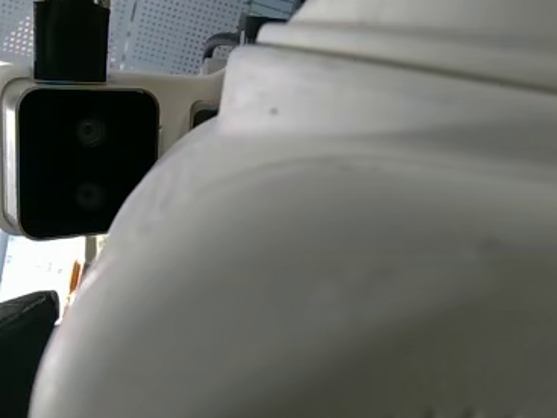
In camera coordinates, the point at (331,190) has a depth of 6 centimetres.
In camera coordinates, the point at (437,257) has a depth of 5 centimetres.
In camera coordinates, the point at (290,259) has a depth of 5 centimetres.
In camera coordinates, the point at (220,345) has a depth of 5 centimetres.
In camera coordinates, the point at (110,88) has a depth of 16 centimetres.
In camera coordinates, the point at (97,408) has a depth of 5 centimetres.
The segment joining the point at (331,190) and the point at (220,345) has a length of 2 centimetres.
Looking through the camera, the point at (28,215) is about 15 centimetres away.
